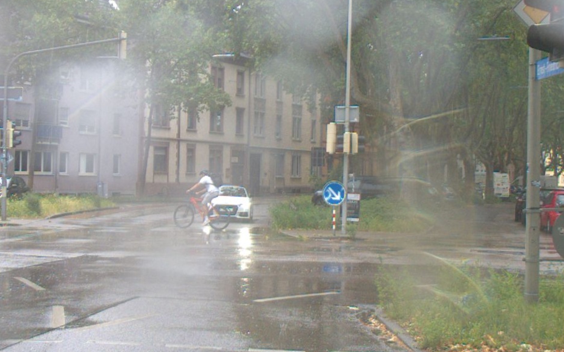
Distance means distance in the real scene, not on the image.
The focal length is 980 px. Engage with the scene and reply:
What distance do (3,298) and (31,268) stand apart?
1.17m

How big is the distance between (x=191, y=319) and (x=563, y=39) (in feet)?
16.3

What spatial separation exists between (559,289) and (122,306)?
4.86 m

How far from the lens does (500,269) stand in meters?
11.4

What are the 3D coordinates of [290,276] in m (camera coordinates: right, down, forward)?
(0.24, 2.65, 27.19)

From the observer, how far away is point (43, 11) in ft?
170

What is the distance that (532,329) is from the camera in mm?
9222

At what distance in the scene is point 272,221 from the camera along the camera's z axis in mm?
27329

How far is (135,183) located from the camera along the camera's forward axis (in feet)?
235

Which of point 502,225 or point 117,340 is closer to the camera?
point 502,225

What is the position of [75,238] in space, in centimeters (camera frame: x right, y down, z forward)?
(-624, 181, 2920)

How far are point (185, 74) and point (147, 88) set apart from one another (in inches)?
236

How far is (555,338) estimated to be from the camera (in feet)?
29.8

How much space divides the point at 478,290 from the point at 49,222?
20.6 meters

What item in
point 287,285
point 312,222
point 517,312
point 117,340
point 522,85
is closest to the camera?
point 522,85

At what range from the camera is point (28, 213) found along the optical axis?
34.0m

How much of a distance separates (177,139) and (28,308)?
157ft

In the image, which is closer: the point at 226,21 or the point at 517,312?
the point at 517,312

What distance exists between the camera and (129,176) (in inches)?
2786

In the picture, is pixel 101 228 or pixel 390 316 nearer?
pixel 390 316

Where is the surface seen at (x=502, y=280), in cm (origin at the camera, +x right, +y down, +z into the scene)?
(250, 113, 1132)

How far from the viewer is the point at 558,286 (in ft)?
36.5

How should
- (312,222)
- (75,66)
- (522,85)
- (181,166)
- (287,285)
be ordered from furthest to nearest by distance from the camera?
(181,166) > (75,66) > (312,222) > (287,285) > (522,85)
